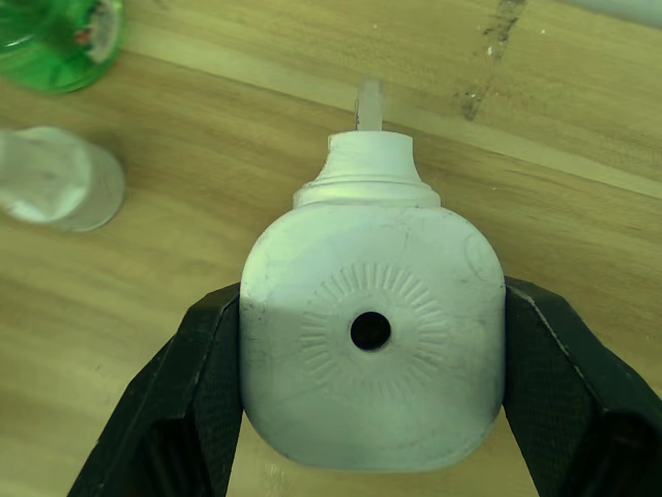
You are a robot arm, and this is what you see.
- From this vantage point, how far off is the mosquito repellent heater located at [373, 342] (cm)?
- approximately 8.6 cm
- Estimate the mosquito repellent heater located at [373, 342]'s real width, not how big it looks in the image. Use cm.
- approximately 5.5 cm
